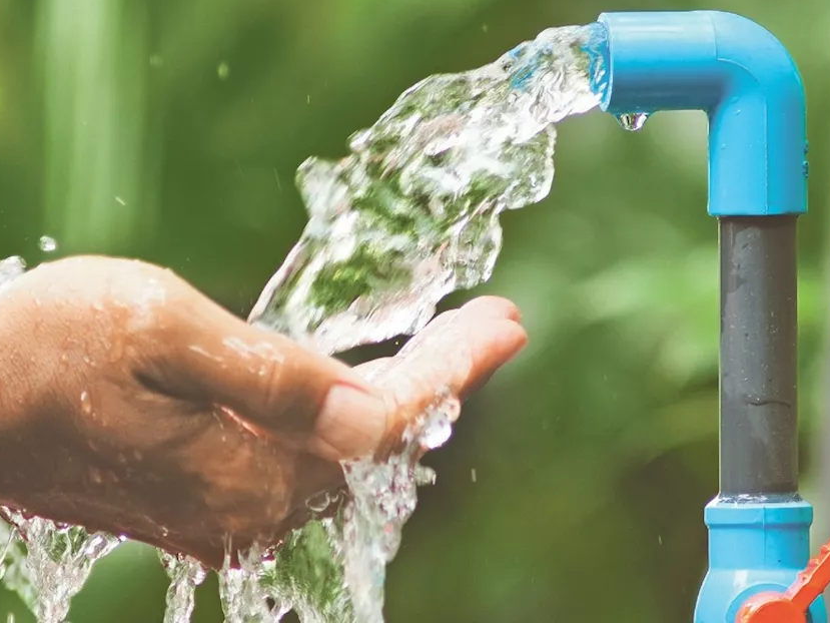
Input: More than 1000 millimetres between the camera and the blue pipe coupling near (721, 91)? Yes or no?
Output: No
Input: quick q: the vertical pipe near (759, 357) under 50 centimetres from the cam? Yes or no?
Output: No
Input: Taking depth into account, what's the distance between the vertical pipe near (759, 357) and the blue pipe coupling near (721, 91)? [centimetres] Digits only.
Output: 8
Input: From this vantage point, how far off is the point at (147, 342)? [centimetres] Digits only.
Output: 64
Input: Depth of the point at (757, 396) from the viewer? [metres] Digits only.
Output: 0.68
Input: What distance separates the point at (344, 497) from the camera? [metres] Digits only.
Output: 0.68
